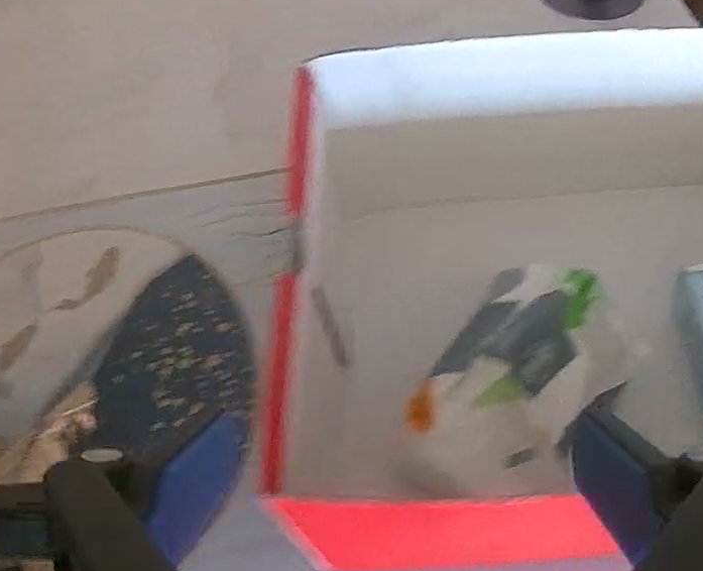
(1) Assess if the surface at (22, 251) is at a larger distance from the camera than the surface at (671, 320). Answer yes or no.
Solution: yes
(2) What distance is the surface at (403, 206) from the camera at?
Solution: 16.7 inches
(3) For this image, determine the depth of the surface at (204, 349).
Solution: 15.6 inches
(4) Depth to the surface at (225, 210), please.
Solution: 17.7 inches
